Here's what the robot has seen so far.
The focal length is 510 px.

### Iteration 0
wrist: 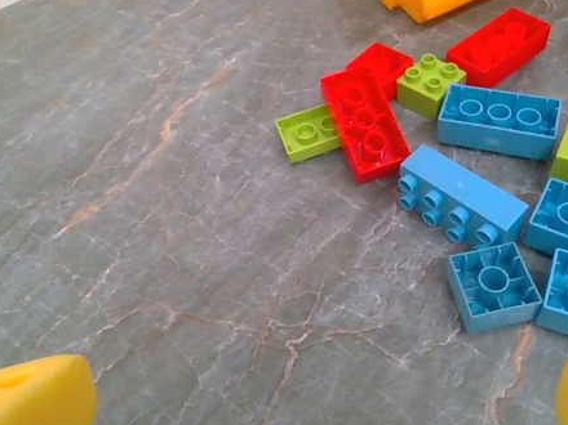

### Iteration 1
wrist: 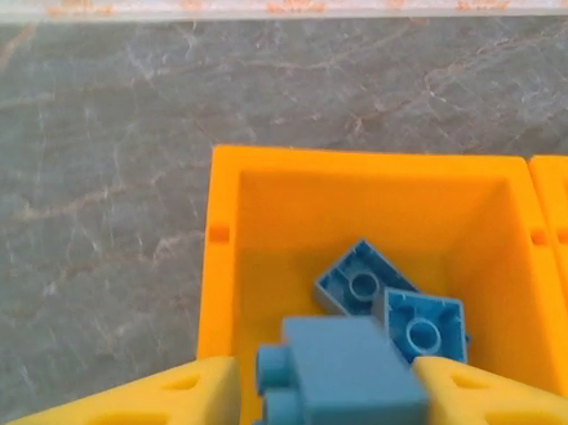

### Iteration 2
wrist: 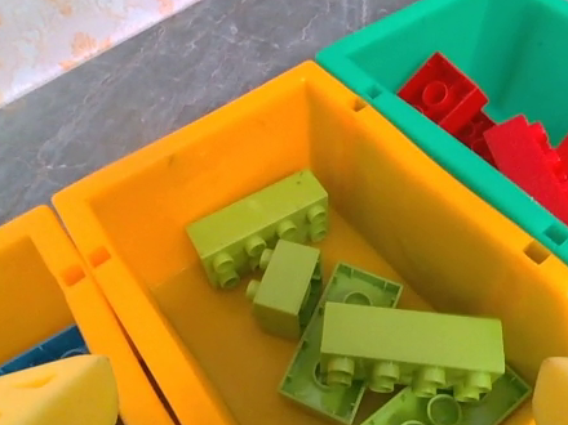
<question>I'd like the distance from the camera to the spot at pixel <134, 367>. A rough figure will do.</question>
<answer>The distance from the camera to the spot at pixel <134, 367> is 15cm.</answer>
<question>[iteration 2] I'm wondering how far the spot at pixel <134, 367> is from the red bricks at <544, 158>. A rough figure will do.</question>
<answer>Between the red bricks at <544, 158> and the spot at pixel <134, 367>, the distance is 17cm.</answer>
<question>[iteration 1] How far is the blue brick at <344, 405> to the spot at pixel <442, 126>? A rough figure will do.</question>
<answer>As the crow flies, the blue brick at <344, 405> to the spot at pixel <442, 126> is 25cm.</answer>
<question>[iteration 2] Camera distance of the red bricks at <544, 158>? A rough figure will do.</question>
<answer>Along the camera's viewing axis, the red bricks at <544, 158> is 20cm out.</answer>
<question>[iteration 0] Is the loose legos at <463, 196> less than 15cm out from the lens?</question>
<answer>nope</answer>
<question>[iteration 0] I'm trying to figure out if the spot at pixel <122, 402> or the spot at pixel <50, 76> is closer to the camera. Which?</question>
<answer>From the camera's viewpoint, the closer of the spot at pixel <122, 402> and the spot at pixel <50, 76> is the spot at pixel <122, 402>.</answer>
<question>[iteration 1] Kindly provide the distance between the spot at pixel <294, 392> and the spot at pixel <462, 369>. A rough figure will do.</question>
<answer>The spot at pixel <462, 369> lies at a distance from the spot at pixel <294, 392> of about 3cm.</answer>
